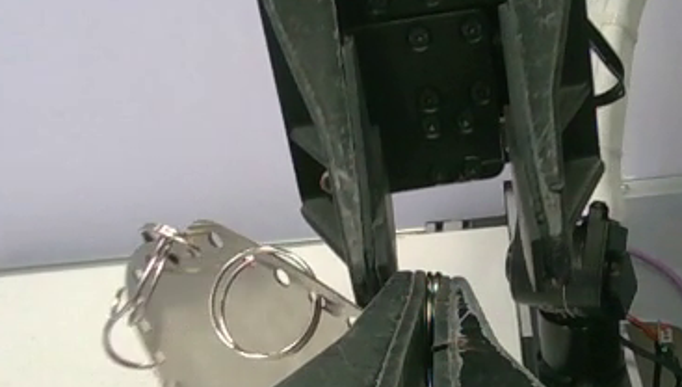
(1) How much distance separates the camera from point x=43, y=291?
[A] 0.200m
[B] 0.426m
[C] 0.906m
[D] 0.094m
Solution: C
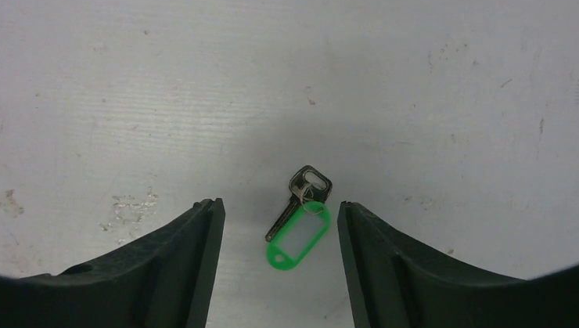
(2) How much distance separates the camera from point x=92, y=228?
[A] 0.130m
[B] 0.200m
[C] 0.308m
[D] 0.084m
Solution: B
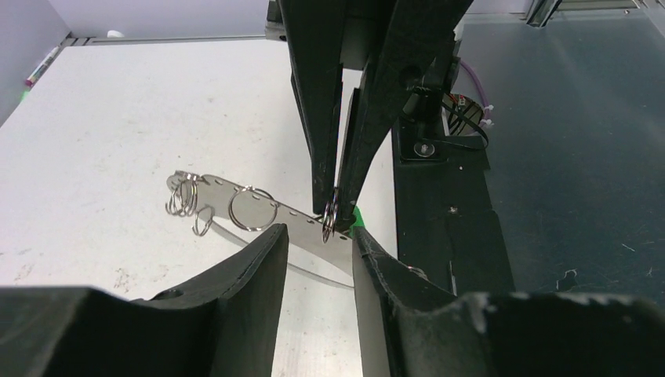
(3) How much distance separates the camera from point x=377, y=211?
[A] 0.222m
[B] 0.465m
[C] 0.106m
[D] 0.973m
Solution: B
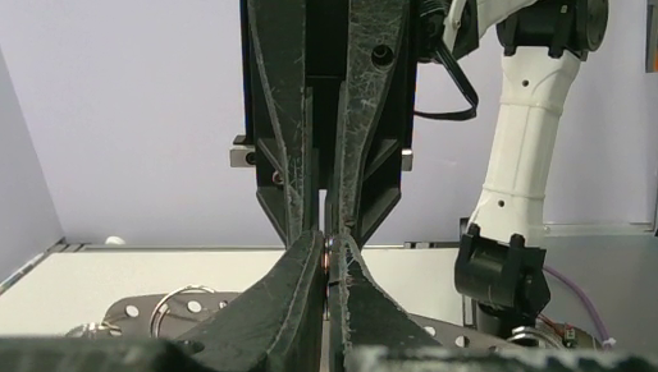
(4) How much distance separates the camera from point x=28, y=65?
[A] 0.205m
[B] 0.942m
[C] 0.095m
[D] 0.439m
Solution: B
